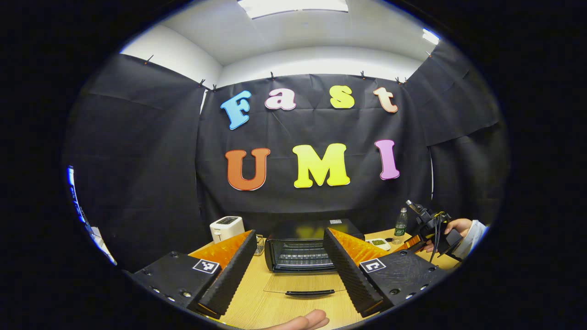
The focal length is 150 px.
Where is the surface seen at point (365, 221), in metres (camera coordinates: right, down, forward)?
(0.433, 0.352, 0.721)

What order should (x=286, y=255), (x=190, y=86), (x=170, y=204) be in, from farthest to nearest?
(x=190, y=86)
(x=170, y=204)
(x=286, y=255)

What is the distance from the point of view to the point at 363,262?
2.52 inches

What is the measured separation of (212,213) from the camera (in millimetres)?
828

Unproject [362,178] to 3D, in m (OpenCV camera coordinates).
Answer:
(0.407, 0.063, 0.761)

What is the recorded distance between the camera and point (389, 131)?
0.802 metres

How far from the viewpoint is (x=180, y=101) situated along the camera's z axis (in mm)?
693

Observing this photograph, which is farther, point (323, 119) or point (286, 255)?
point (323, 119)

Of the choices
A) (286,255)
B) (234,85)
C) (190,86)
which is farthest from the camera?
(234,85)

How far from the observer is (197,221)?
762mm

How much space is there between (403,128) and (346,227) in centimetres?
88.0

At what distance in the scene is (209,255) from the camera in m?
0.079

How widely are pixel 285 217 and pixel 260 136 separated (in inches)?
22.19

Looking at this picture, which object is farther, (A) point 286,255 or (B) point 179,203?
(B) point 179,203

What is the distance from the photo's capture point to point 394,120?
2.616 feet

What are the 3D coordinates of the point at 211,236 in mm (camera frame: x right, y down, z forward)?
(-567, 550, 817)

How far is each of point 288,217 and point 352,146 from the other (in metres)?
0.605

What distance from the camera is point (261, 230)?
2.529 ft

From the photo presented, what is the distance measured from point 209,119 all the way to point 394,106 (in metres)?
1.382

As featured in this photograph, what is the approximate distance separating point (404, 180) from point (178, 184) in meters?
1.415

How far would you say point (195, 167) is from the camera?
2.683 ft

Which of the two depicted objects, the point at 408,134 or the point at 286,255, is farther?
the point at 408,134

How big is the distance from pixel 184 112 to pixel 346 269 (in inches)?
44.74
